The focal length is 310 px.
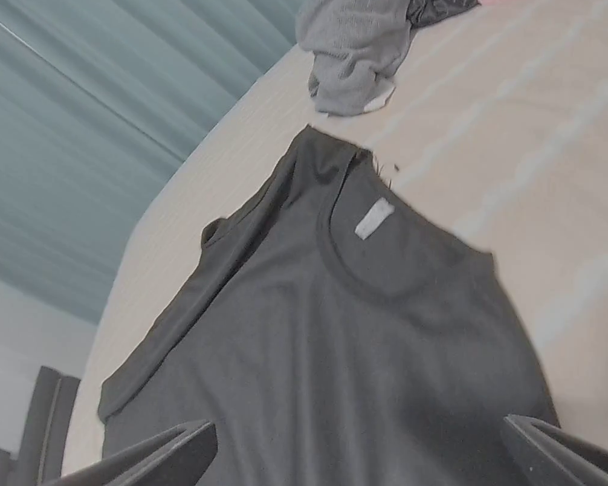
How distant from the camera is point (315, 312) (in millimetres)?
223

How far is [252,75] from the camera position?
4.602 feet

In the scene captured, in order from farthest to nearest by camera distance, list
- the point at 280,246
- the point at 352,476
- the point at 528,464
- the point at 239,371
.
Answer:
the point at 280,246, the point at 239,371, the point at 352,476, the point at 528,464

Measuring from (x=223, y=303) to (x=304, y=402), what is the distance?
174 mm

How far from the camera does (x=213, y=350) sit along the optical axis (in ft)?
0.975

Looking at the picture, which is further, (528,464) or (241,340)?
(241,340)

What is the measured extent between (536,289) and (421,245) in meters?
0.076

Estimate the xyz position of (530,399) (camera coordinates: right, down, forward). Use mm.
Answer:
(94, 65, 100)

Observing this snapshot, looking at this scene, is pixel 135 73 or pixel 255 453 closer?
pixel 255 453

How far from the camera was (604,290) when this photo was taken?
0.100 m

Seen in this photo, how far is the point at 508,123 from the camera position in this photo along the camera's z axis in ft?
0.618

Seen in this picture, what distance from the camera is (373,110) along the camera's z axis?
335 mm

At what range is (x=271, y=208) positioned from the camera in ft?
1.099

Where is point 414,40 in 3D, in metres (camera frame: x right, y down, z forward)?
(0.145, -0.286, 0.378)

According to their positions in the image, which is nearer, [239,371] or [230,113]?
[239,371]

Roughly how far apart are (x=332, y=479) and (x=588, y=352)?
0.145 metres

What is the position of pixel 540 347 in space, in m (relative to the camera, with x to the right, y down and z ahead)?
(0.106, 0.046, 0.111)

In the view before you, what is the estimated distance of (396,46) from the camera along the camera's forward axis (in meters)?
0.371

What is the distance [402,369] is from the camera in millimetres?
152

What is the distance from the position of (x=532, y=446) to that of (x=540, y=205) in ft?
0.447

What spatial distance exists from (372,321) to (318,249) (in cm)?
9.1

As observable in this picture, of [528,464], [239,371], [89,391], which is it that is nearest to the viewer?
[528,464]

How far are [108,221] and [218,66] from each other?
107.8 cm
